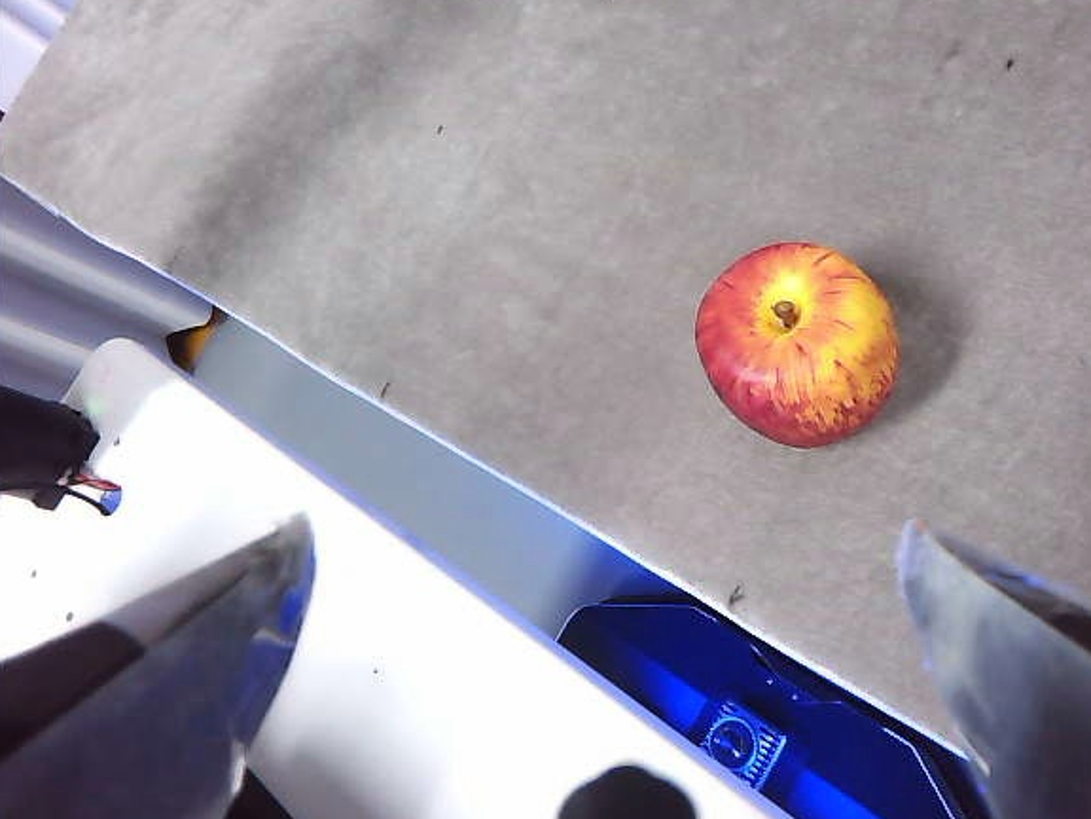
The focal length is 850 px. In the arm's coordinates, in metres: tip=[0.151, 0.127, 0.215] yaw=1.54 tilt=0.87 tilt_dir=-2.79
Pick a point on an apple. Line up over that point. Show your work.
Apple: at (798, 344)
Spot straight below the gripper: (838, 673)
Error right in the picture ≈ 0.008 m, ignoring height (the point only appears left of the landing spot because of the viewpoint)
Error up in the picture ≈ 0.099 m
Picture right, in the arm's axes = (cos(yaw), sin(yaw)) = (cos(1.54), sin(1.54)) = (0.031, 1.000)
Picture up, in the arm's axes = (-sin(yaw), cos(yaw)) = (-1.000, 0.031)
Move = error right × picture right + error up × picture up = 0.008 × (0.031, 1.000) + 0.099 × (-1.000, 0.031) = (-0.099, 0.011) m
Target = tip + move = (0.151, 0.127) + (-0.099, 0.011) = (0.052, 0.138) m
Distance to move = √((-0.099)² + 0.011²) = 0.100 m
Lined up already (within 0.02 m)? 0.100 ≥ 0.02, so no
